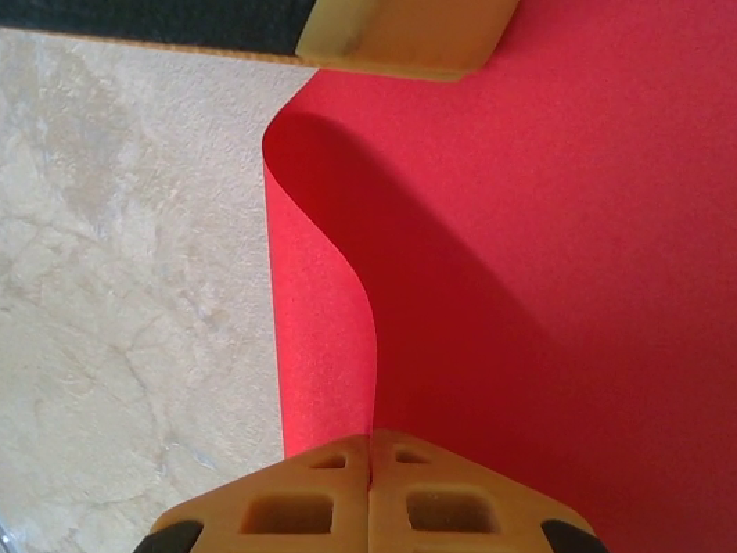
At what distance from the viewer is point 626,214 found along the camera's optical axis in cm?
7.1

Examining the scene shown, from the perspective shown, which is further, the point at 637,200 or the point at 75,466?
the point at 75,466

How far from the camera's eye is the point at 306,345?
0.107m

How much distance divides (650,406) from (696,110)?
39 mm

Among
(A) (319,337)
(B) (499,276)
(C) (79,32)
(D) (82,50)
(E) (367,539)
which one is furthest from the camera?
(D) (82,50)

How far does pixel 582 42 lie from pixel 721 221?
0.029 m

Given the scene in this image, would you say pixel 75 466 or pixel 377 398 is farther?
pixel 75 466

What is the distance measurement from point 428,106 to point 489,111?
1.0 centimetres

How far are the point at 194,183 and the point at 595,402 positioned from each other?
95mm

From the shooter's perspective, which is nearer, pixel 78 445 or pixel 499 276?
pixel 499 276

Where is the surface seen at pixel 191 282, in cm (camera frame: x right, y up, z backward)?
(-4.3, -0.1, -13.3)

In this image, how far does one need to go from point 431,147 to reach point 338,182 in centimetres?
1.9

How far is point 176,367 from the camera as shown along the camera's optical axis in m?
0.144

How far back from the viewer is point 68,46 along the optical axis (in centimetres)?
14.4

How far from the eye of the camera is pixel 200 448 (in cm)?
14.5

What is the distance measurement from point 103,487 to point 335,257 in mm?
138

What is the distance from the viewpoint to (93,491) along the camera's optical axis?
188 mm

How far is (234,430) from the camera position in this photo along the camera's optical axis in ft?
0.443

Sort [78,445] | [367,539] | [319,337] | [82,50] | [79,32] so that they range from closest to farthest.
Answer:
[79,32]
[367,539]
[319,337]
[82,50]
[78,445]

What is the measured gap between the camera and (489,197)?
81mm

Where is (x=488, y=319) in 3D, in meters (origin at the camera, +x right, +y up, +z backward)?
(0.019, -0.007, -0.086)

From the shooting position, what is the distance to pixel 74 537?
20.5cm

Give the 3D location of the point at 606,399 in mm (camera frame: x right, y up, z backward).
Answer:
(34, -17, -78)
